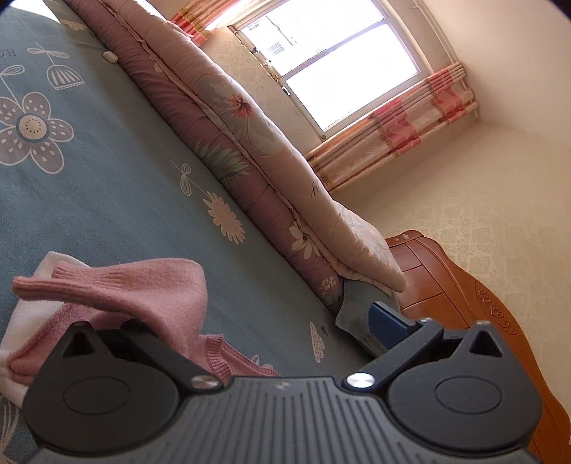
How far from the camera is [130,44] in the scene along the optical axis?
521 mm

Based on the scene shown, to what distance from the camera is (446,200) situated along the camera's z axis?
174.7cm

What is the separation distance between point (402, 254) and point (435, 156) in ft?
4.57

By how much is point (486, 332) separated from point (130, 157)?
525 mm

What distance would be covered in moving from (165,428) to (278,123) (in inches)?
92.05

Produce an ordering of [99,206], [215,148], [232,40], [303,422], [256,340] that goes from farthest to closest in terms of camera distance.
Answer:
[232,40], [215,148], [256,340], [99,206], [303,422]

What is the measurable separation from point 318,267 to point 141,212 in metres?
0.63

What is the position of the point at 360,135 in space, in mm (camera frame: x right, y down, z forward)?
(670, -917, 2104)

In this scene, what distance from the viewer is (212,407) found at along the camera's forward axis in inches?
2.00

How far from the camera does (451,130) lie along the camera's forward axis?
7.080ft

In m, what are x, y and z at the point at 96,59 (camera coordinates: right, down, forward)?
(-0.477, -0.467, 0.433)

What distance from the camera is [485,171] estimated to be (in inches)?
63.66

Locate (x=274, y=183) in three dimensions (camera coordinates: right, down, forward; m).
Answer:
(-0.025, -0.171, 0.779)

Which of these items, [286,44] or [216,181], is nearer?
[216,181]

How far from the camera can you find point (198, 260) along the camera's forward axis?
44.3 cm

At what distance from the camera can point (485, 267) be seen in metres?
1.17

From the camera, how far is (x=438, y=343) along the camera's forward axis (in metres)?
0.08

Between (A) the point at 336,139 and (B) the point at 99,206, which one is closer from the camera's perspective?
(B) the point at 99,206

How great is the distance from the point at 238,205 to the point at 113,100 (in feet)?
1.51

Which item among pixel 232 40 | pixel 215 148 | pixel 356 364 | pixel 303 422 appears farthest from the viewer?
pixel 232 40

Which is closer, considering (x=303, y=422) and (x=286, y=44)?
(x=303, y=422)

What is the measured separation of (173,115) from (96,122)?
0.998ft

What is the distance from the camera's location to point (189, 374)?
0.207 feet
